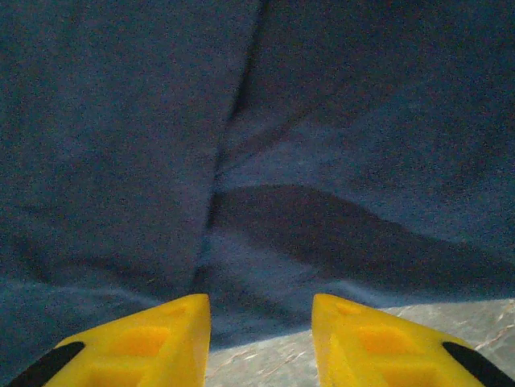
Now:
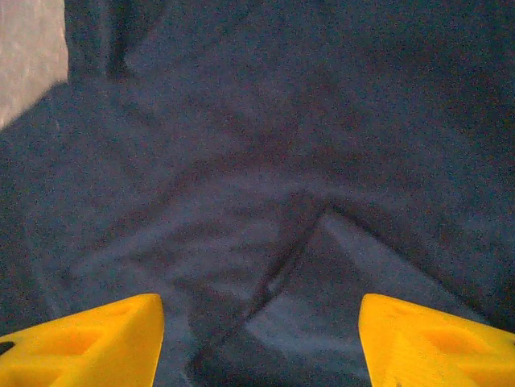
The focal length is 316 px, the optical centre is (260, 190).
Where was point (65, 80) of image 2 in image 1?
out of view
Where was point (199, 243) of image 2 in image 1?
hidden
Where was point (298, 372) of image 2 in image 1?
out of view
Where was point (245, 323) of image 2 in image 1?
out of view
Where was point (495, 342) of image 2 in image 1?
on the gripper
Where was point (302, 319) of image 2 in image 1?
out of view
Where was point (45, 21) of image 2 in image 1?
out of view
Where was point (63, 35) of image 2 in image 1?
out of view
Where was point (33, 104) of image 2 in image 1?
out of view
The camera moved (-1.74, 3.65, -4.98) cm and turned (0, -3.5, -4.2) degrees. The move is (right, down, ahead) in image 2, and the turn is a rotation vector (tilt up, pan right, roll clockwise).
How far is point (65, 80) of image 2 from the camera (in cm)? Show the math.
Same point in image 1: out of view, so can't triangulate
Depth ≈ 22.2 cm
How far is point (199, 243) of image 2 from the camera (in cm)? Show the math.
Same point in image 1: hidden, so can't triangulate
Depth ≈ 22.2 cm
